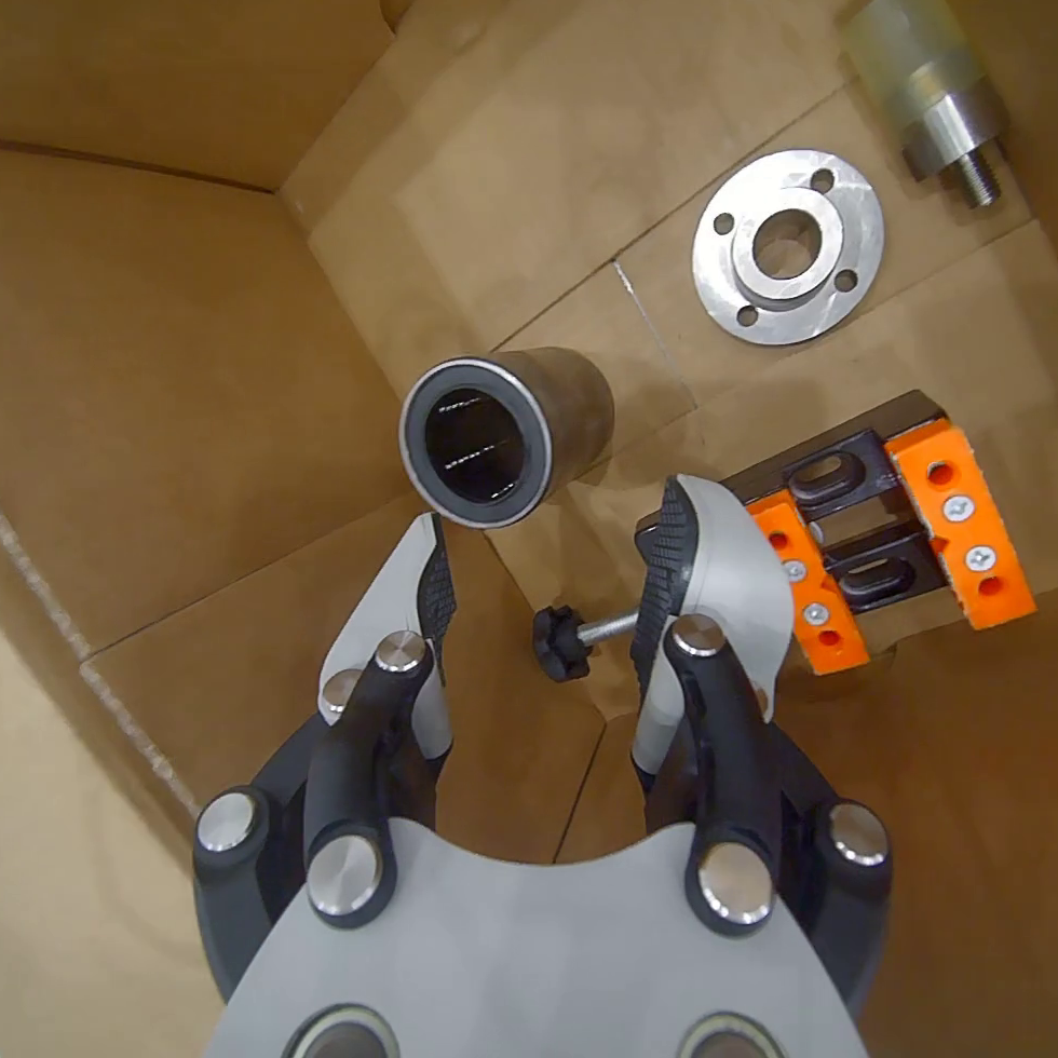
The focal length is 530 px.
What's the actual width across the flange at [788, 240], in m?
0.060
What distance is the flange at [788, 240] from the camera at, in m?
0.175
